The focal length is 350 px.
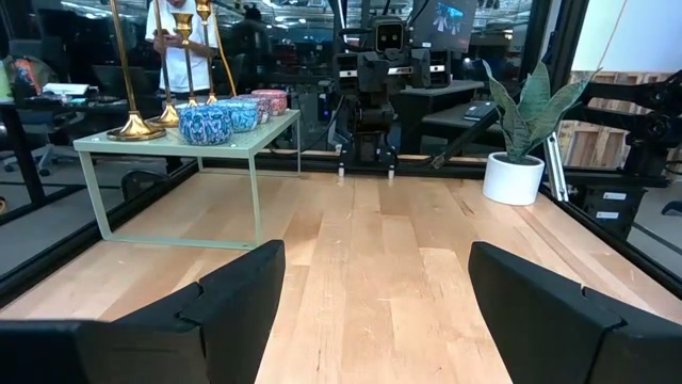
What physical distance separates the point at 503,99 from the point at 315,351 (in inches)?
21.12

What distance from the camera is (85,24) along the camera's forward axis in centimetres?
240.4

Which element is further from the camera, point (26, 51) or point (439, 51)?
point (26, 51)

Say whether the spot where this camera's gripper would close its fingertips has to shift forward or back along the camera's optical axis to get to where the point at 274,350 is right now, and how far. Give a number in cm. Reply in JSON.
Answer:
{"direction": "forward", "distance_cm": 18.9}

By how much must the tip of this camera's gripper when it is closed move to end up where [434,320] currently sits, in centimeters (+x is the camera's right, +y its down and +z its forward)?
(7.8, 10.3, 22.8)

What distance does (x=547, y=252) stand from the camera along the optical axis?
46.9 cm

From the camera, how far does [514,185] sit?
1.990 ft

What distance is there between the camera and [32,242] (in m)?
1.990

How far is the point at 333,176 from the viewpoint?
734mm

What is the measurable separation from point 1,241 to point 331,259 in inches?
99.26

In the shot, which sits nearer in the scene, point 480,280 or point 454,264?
point 480,280

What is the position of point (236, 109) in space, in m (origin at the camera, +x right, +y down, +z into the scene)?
(-0.143, -0.114, 0.457)

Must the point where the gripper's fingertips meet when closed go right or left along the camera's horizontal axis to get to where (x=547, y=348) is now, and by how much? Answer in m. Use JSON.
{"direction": "right", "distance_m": 0.032}

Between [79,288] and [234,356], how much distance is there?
1.308 feet

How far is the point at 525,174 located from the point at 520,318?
58.8 cm

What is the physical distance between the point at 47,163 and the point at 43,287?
3800 millimetres

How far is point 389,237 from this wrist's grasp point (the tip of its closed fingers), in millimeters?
391

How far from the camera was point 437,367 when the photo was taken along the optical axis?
286mm

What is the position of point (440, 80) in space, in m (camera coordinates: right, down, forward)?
(0.160, -0.190, 0.569)

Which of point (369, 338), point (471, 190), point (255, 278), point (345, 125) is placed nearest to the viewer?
point (255, 278)

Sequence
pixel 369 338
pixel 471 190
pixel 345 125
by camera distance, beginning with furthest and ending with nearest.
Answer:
pixel 345 125 → pixel 471 190 → pixel 369 338

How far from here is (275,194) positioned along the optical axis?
629 millimetres

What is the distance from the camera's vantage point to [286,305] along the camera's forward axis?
0.353m

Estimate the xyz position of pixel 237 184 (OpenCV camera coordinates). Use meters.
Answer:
(-0.209, -0.023, 0.674)

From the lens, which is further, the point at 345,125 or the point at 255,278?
the point at 345,125

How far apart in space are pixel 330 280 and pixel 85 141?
1.112 feet

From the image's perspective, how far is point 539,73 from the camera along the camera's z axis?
59.8cm
